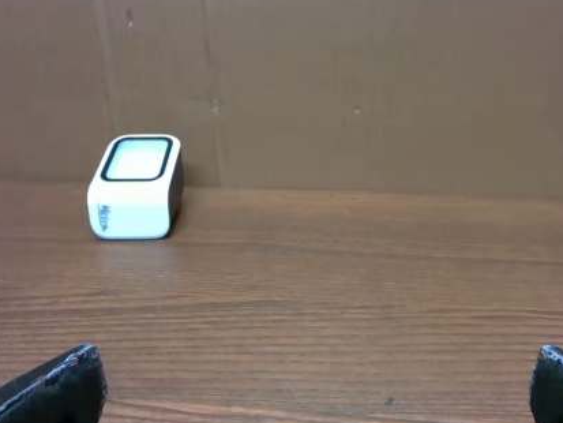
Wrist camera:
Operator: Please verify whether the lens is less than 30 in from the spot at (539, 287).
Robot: Yes
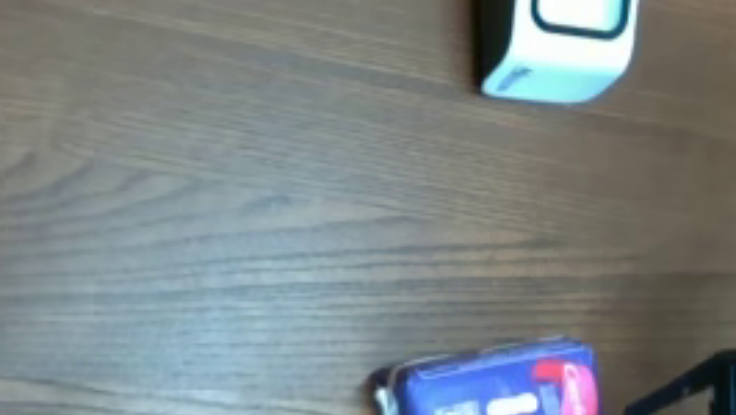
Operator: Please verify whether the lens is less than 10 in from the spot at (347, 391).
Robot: No
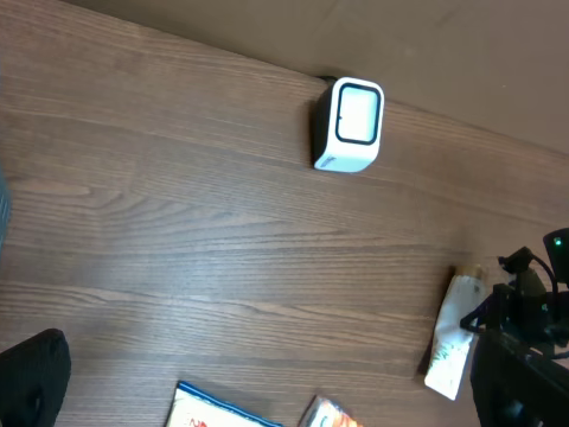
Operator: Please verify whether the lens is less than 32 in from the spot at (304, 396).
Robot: Yes
